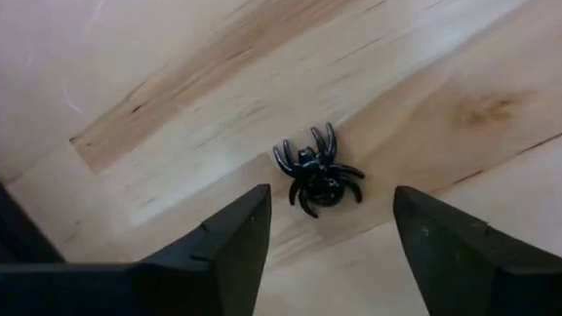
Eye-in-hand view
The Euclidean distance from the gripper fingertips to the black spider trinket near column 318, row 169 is 13 millimetres.
